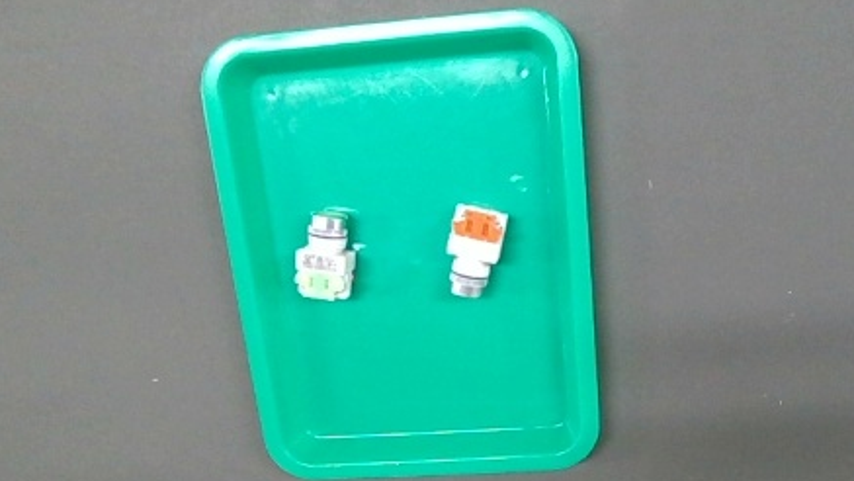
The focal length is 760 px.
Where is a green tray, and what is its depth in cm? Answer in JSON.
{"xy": [374, 122], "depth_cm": 55.2}
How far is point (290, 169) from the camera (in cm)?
56.6
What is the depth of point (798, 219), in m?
0.547
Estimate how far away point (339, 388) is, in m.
0.610
